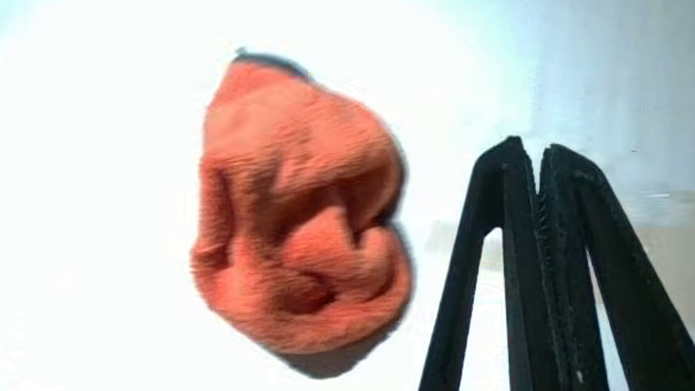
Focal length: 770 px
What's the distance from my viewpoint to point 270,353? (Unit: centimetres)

Approximately 40.5 centimetres

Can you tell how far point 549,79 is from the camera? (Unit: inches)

Approximately 16.7 inches

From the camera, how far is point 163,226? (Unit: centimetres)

Approximately 45.5 centimetres

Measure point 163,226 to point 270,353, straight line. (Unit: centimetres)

Approximately 10.2 centimetres

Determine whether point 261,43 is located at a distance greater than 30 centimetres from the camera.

Yes

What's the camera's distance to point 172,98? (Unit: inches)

Approximately 19.3 inches

